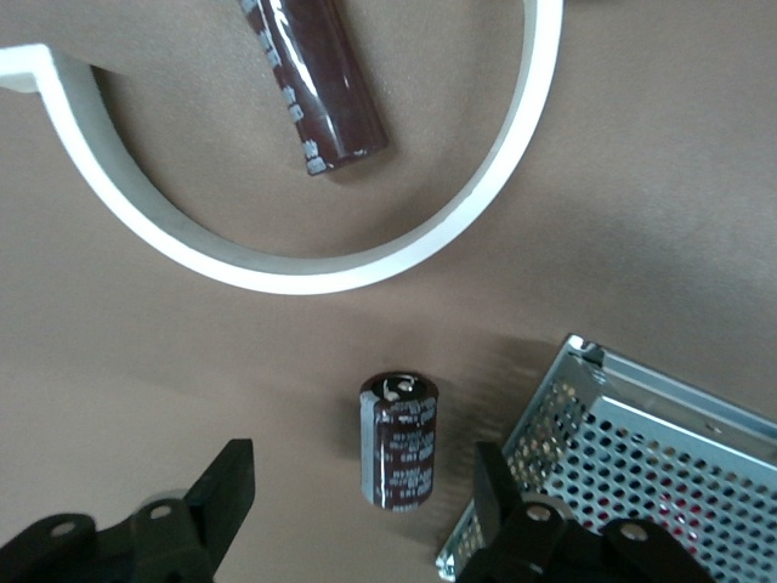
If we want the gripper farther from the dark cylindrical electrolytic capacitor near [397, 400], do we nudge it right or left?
left

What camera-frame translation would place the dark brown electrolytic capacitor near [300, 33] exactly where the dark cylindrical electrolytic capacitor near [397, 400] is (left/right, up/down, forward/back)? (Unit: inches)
1.1 in right, 4.5 in down, 1.5 in forward

